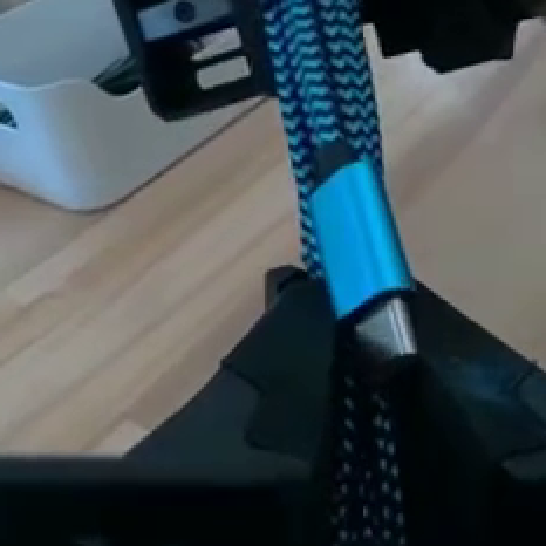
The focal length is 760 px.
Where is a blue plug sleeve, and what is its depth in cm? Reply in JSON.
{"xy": [359, 251], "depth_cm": 10.0}
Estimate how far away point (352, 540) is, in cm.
9.2
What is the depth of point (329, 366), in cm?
7.7
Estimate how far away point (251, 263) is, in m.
0.368
